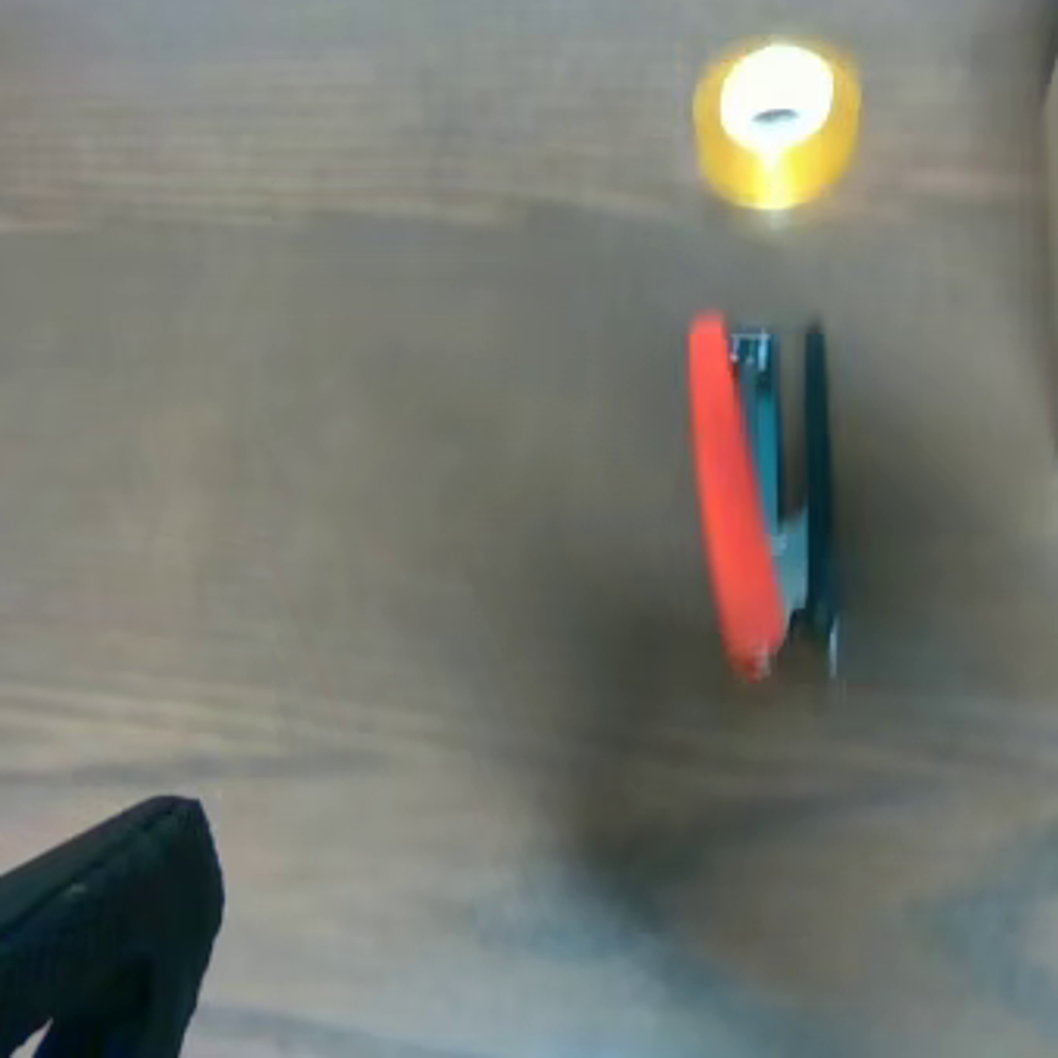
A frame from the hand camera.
Prompt: How wide do my fingers need to spread to hold the tape roll near <778, 92>? Give it in cm. Tell me briefly.
Response: Looks like 5.2 cm.

Prompt: What's the depth to the tape roll near <778, 92>? Give it in cm. Tell me briefly.
Response: It's roughly 33.0 cm from the lens.

